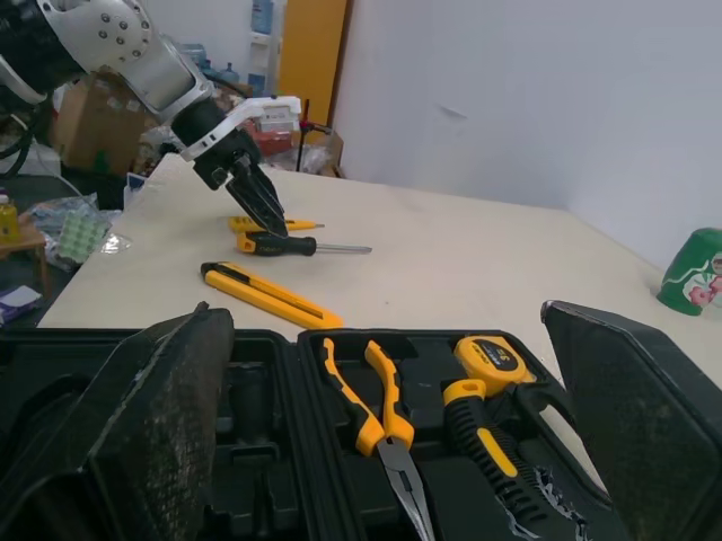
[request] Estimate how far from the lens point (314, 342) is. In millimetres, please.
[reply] 311 mm.
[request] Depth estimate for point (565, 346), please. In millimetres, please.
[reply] 91 mm.
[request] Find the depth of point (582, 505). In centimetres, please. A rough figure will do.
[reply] 23 cm.
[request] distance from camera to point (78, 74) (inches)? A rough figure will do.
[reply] 14 in.
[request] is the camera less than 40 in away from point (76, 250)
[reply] No.
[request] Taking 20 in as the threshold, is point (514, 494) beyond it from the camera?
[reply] No.
